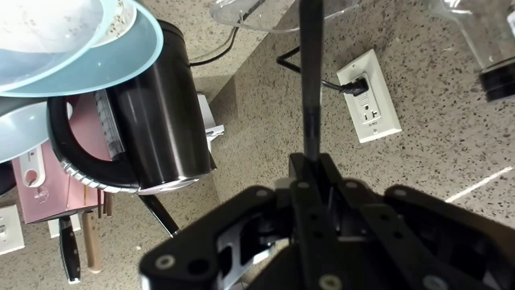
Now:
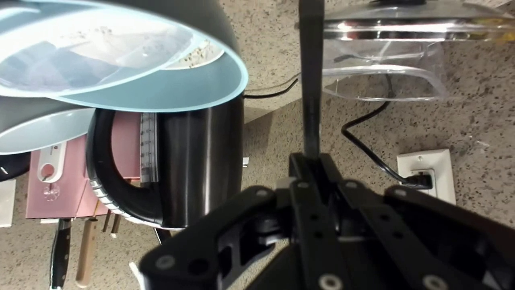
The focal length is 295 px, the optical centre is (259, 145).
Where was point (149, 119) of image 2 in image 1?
[101, 99]
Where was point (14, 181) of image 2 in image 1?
[15, 205]
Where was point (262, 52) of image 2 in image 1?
[188, 11]
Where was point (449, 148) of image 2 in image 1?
[373, 47]
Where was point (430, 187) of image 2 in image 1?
[367, 88]
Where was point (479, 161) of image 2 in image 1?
[397, 49]
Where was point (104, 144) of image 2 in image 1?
[63, 128]
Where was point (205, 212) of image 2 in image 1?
[176, 169]
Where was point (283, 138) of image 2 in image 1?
[248, 96]
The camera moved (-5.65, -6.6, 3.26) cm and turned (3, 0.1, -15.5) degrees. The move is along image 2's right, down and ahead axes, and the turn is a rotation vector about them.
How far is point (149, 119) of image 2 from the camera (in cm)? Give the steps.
Match in image 1: (101, 99)
Lens distortion: small
With the camera's turn undone = (101, 99) rotated by (-3, -0.1, 15.5) degrees = (118, 74)
Parallax in y = 74 − 119 = -45 px
Pixels from centre = 74 − 145 = -71 px
Depth = (focal length × move down − pixels from centre × move ahead) ÷ parallax = (295 × (-6.6) − (-71) × 3.26) ÷ (-45) = (-1947 − (-231.46)) ÷ (-45) = -1715.54 ÷ (-45) = 38.1 cm
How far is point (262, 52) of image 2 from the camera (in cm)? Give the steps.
Match in image 1: (188, 11)
Lens distortion: small
With the camera's turn undone = (188, 11) rotated by (-3, -0.1, 15.5) degrees = (225, 15)
Parallax in x = 225 − 262 = -37 px
Pixels from centre = 225 − 259 = -34 px
Depth = (focal length × move right − pixels from centre × move ahead) ÷ parallax = (295 × (-5.65) − (-34) × 3.26) ÷ (-37) = (-1666.75 − (-110.84)) ÷ (-37) = -1555.91 ÷ (-37) = 42.1 cm
